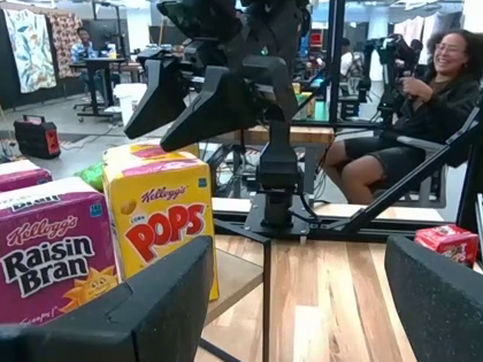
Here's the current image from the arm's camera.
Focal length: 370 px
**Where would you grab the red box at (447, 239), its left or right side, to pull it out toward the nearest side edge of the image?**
right

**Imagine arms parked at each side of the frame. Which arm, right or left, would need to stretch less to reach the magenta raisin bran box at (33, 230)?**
left

